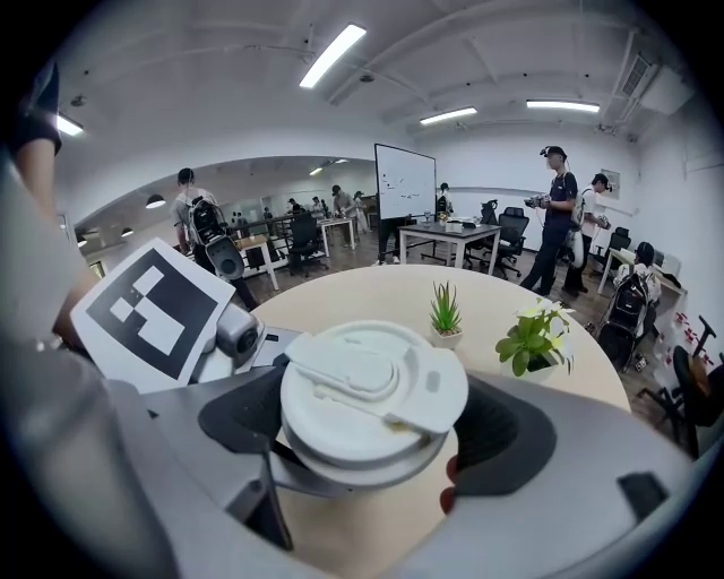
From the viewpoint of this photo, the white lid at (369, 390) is 6 cm away.
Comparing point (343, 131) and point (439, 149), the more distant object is point (439, 149).
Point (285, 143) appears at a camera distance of 230 cm.
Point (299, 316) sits 45 cm from the camera.
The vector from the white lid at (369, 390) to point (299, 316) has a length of 44 cm.
